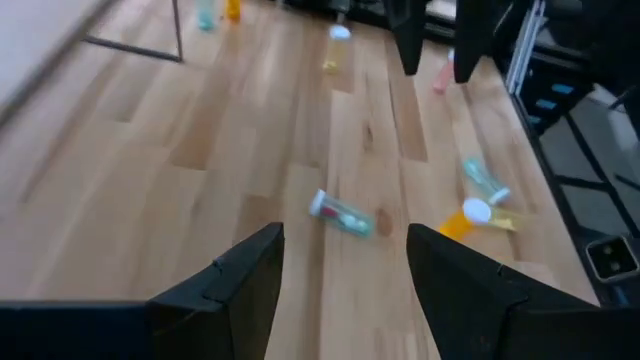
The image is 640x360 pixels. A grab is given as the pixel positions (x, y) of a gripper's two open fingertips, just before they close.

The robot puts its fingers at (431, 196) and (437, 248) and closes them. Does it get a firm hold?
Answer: No

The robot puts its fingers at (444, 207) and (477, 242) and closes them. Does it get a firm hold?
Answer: Yes

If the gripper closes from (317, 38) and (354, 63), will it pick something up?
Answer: Yes

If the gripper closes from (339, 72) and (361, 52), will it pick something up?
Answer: No

